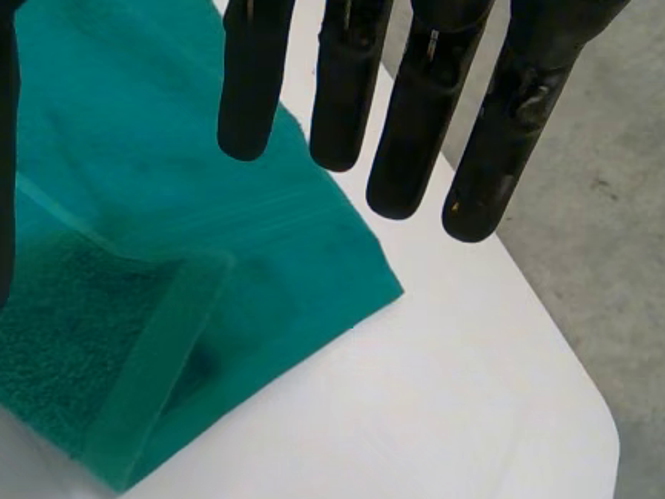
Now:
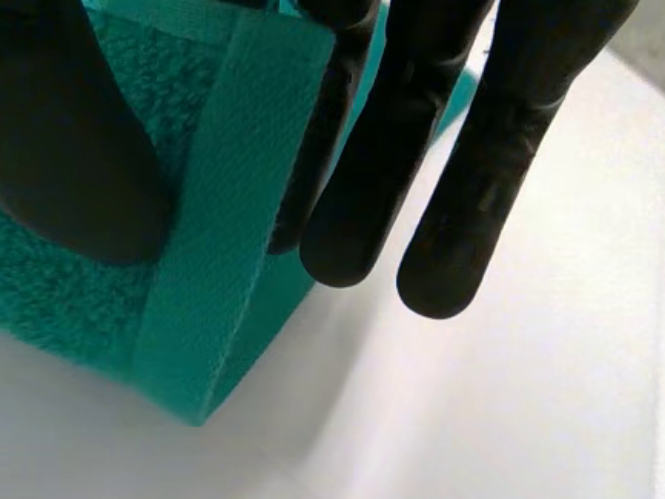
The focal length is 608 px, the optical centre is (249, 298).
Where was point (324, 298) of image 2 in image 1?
[209, 443]
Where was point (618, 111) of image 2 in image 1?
[513, 336]
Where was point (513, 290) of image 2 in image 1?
[366, 474]
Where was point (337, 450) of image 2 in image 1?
out of view
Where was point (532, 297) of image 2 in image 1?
[380, 483]
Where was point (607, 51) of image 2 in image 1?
[524, 280]
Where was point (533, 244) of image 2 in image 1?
[397, 438]
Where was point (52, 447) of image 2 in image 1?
out of view
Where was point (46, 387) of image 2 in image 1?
out of view
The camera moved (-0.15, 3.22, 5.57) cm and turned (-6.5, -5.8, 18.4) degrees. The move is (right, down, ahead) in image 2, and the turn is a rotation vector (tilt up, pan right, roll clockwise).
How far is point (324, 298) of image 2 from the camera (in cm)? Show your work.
Same point in image 1: (209, 443)
Lens distortion: small
With the camera's turn undone = (209, 443) rotated by (6.5, 5.8, -18.4) degrees = (306, 368)
Shift in y = 368 − 298 = 70 px
Pixels from centre = 368 − 298 = 70 px
Depth = (focal length × move down − pixels from centre × move ahead) / shift = (608 × 3.22 − 70 × 5.57) / 70 = (1957.76 − 389.9) / 70 = 1567.86 / 70 = 22.4 cm
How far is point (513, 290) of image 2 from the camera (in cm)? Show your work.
Same point in image 1: (366, 474)
Lens distortion: small
With the camera's turn undone = (366, 474) rotated by (6.5, 5.8, -18.4) degrees = (466, 351)
Shift in y = 351 − 290 = 61 px
Pixels from centre = 351 − 298 = 53 px
Depth = (focal length × move down − pixels from centre × move ahead) / shift = (608 × 3.22 − 53 × 5.57) / 61 = (1957.76 − 295.21) / 61 = 1662.55 / 61 = 27.3 cm
